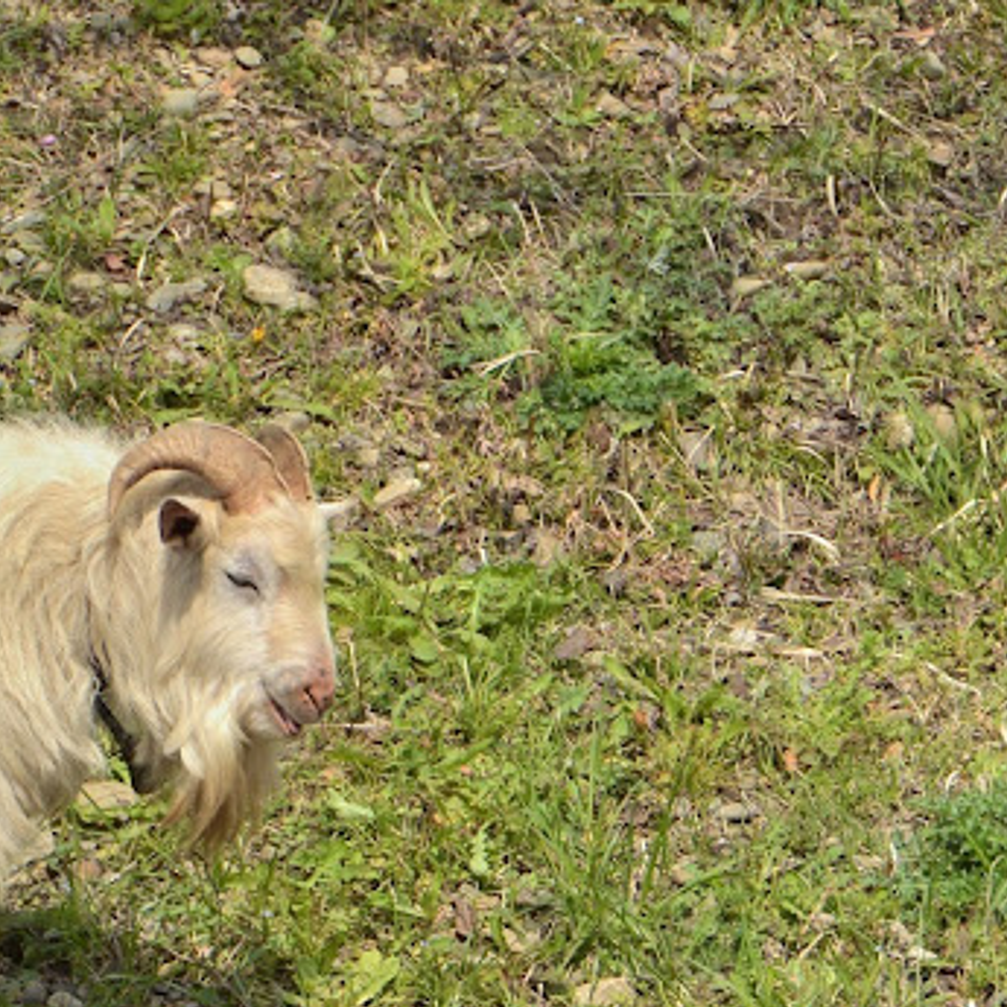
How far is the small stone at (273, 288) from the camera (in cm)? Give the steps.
Edges: (241, 279), (314, 299)
Actual size ≈ 23.7 cm
Size in pixels = √((314 - 241)² + (299 - 279)²) = 76 px
Focal length ≈ 5070 px
Depth = focal length · actual size / size in pixels = 5070 · 23.7 / 76 = 1581.0 cm
